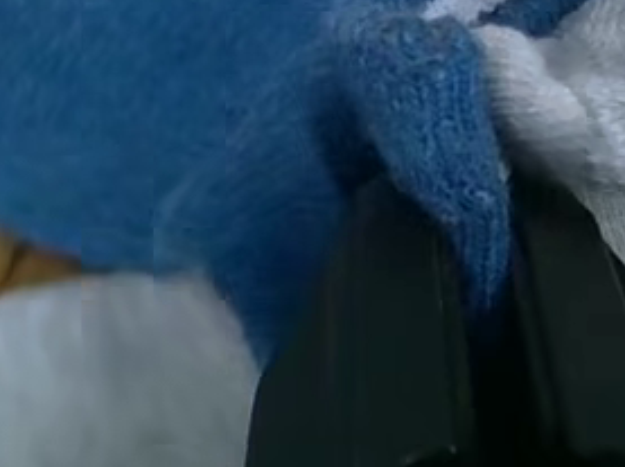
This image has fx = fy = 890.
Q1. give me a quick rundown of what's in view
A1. Dark gripper fingers come in from the lower right, with blue knit fabric tucked between them. More blue fabric fills the upper left and there's white ribbed fabric at the upper right. A blurry pale area sits at the lower left, with a small brown patch at the left edge.

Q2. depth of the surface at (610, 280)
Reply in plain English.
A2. Close to 67 mm.

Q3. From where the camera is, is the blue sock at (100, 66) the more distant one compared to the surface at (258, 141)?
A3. Yes

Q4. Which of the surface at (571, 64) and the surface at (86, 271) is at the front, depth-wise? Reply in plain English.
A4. It's the surface at (571, 64).

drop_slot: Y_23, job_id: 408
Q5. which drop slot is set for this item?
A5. The drop slot is set to Y_23.

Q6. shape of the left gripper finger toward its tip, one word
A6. Tapered

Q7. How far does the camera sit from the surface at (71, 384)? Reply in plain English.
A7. 116 mm, roughly.

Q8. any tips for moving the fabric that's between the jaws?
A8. Keep a steady grip and lift slowly so the knit doesn't slip or snag.

